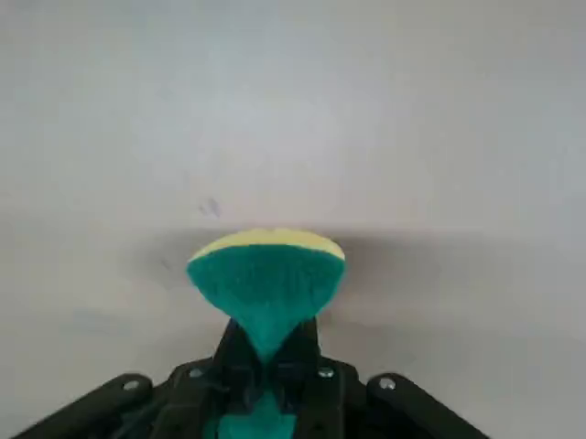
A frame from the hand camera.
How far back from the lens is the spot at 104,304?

about 19.6 centimeters

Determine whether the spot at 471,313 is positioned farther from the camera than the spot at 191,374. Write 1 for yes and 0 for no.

1

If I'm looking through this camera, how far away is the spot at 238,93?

about 18.3 centimeters

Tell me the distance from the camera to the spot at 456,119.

about 18.3 centimeters

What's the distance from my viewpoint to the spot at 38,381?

about 20.2 centimeters

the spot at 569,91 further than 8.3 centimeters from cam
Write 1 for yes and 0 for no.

1

